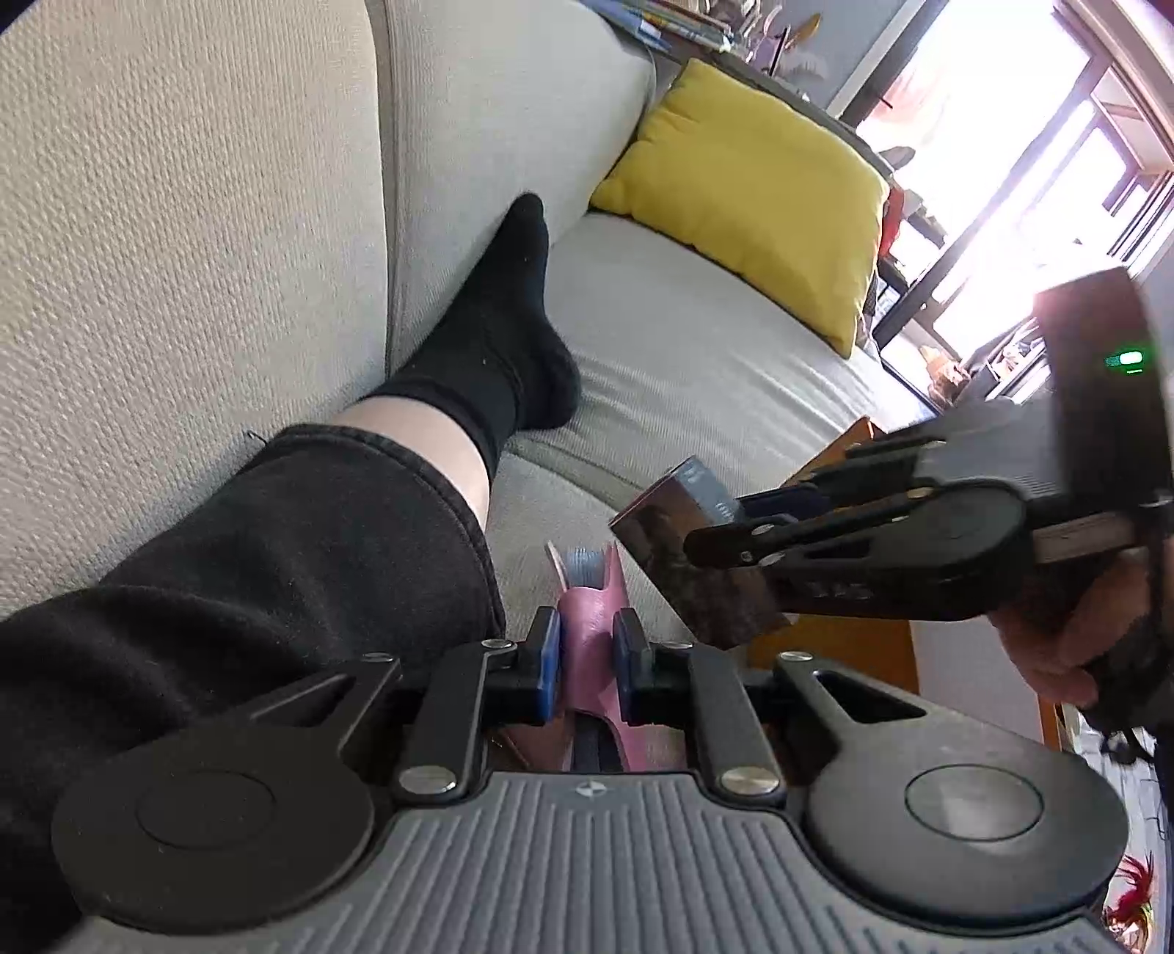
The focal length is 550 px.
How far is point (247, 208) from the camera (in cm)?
14.0
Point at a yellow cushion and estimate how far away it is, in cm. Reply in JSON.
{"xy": [723, 170], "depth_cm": 64.4}
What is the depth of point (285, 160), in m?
0.15
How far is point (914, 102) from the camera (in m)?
1.26
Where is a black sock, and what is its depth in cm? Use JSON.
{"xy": [495, 365], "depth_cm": 29.6}
